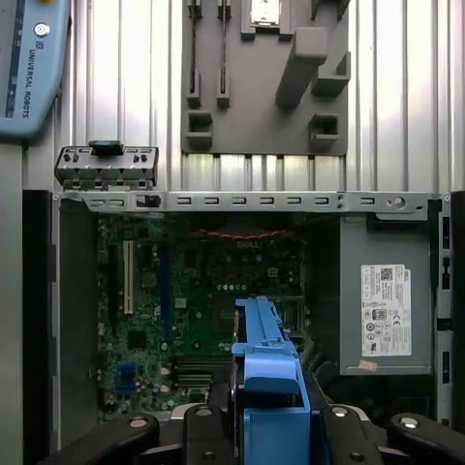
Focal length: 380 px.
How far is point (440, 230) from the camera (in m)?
0.315
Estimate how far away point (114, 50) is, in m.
0.478
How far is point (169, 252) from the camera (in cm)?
45.8
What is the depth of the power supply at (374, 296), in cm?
32.6
